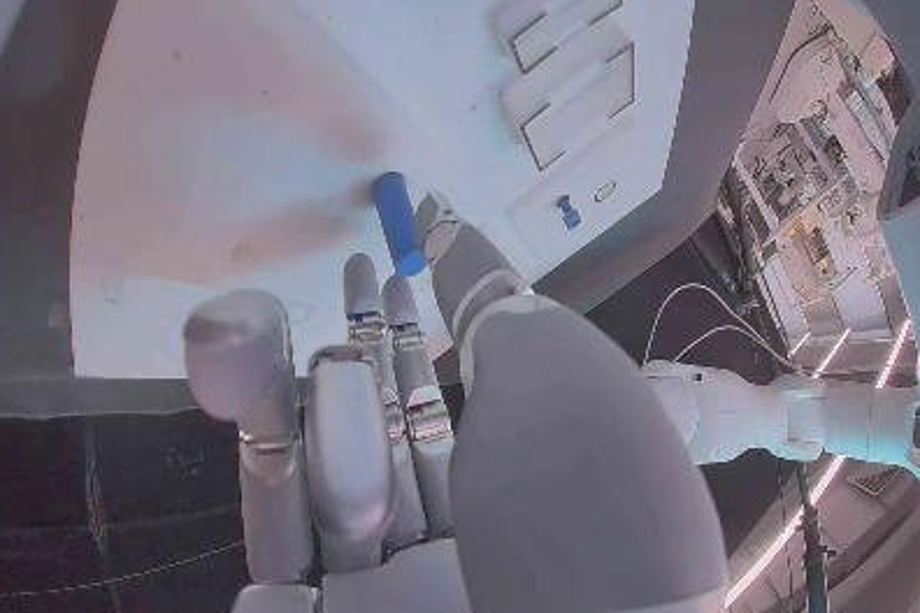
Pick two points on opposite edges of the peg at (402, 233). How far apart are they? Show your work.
Real size: about 4.4 cm
Edge pixels: (384, 176), (415, 275)
Size in pixels = sqrt((415 - 384)^2 + (275 - 176)^2) = 104 px
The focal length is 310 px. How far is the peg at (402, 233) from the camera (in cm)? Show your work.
Distance from the camera = focal length * real size / size in pixels = 310 * 4.4 / 104 = 13.1 cm
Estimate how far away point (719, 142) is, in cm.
29.6
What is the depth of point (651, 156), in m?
0.252
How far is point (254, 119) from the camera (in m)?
0.088
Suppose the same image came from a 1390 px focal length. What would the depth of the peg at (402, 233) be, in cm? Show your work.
Distance from the camera = focal length * real size / size in pixels = 1390 * 4.4 / 104 = 58.8 cm
